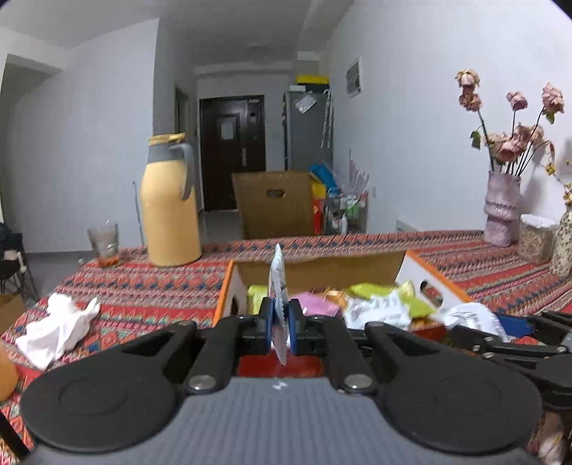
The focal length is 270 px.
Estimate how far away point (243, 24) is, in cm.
254.7
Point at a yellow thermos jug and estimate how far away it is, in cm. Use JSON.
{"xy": [167, 189], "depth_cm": 55.5}
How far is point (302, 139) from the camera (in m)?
3.007
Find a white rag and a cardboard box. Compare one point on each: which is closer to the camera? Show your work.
White rag: pixel (68, 328), depth ≈ 29.0 cm
Cardboard box: pixel (272, 200), depth ≈ 126.9 cm
Depths: 29.0 < 126.9
Closer: white rag
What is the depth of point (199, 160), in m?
4.608
